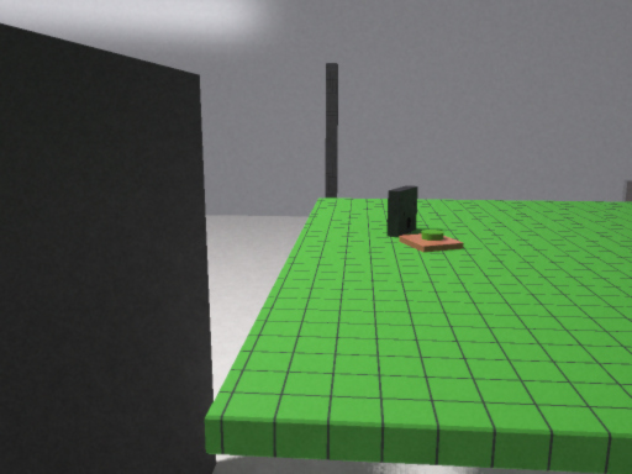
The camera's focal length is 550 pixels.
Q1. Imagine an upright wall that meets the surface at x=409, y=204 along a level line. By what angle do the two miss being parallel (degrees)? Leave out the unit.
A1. 0

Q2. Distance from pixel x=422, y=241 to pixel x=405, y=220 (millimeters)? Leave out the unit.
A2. 97

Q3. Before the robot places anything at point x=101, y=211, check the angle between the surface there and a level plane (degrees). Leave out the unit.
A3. 90

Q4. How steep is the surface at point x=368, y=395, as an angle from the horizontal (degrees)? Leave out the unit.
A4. 0

